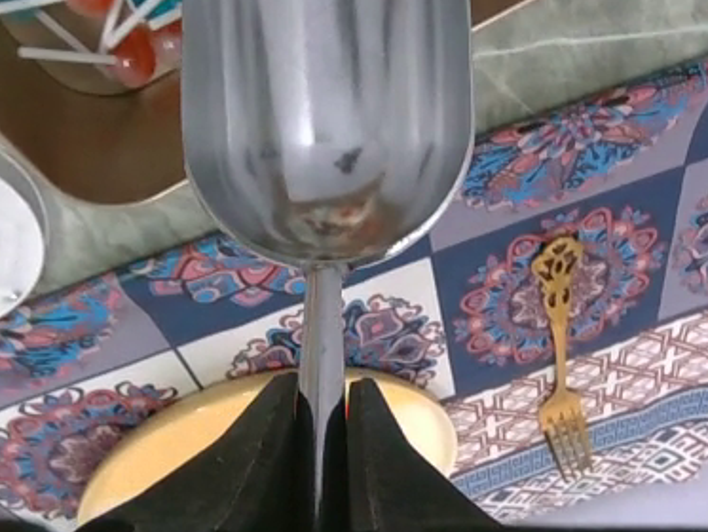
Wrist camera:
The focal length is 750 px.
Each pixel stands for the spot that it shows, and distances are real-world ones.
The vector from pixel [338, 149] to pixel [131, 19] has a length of 4.2 inches.
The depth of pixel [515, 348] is 15.3 inches.
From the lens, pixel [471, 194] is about 11.7 inches away.
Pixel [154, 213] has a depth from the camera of 10.5 inches.
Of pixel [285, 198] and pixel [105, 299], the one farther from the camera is pixel [105, 299].
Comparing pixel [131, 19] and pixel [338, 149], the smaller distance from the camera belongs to pixel [338, 149].
